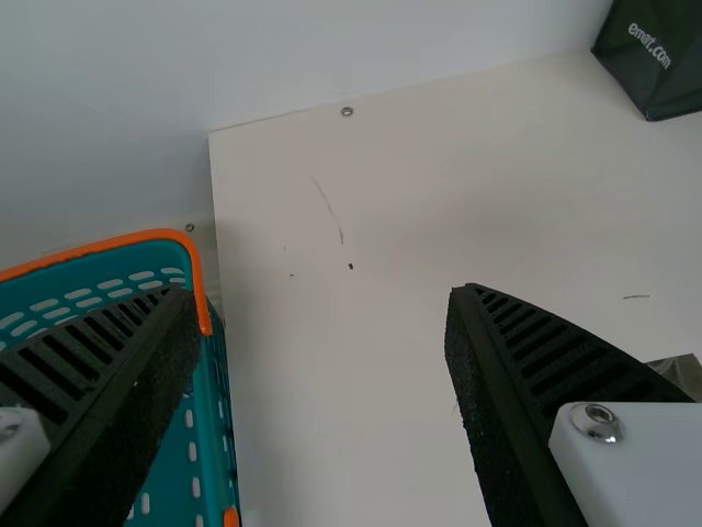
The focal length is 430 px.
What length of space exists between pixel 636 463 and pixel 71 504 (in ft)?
0.268

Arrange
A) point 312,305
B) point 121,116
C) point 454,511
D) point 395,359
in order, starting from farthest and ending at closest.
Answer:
point 121,116 > point 312,305 > point 395,359 > point 454,511

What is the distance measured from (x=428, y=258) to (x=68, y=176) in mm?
442

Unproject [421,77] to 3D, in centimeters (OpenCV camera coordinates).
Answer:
(8.5, -21.6, 51.5)

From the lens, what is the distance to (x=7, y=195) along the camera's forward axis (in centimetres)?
52.0

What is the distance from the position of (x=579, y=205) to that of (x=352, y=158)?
0.786 feet

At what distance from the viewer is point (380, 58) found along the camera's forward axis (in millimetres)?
480

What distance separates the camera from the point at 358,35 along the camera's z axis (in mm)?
450

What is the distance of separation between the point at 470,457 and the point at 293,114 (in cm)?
40.9

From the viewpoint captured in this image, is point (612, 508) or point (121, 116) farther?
point (121, 116)

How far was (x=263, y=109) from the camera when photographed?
502 millimetres

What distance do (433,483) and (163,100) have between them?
0.455 m

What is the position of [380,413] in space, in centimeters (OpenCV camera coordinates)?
(2.4, 12.8, 35.0)

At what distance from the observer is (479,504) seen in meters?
0.314

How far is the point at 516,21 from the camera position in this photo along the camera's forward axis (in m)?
0.476

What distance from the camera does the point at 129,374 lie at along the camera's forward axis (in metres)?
0.083

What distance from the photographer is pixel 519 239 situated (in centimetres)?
41.3

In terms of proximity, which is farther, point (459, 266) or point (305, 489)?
point (459, 266)

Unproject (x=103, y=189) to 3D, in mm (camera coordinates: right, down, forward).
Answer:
(-319, -87, 547)

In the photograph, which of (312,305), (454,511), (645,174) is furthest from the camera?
(645,174)

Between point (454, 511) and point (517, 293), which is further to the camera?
point (517, 293)

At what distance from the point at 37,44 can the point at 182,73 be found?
0.404ft

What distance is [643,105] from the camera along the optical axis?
46.4 centimetres
